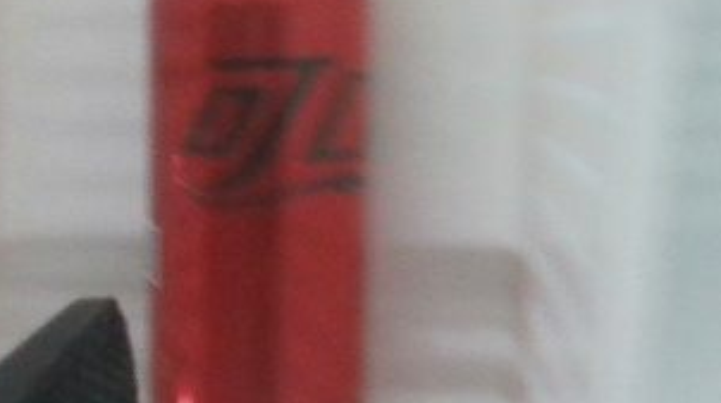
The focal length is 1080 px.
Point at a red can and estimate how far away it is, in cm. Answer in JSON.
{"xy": [259, 51], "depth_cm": 23.9}
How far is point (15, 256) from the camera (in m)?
0.298
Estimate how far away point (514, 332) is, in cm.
30.4
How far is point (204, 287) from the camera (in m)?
0.239
